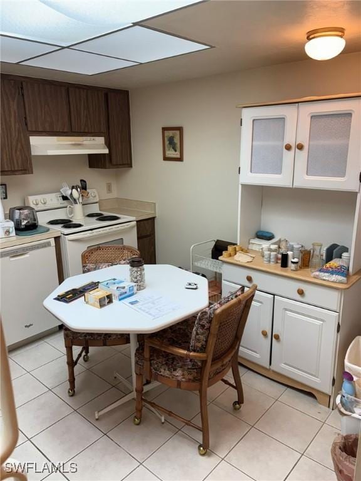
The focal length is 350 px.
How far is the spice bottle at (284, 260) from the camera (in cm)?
240.4
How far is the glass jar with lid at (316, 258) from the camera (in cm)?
242.2
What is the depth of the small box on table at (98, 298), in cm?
198.6
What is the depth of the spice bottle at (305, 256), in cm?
241.0
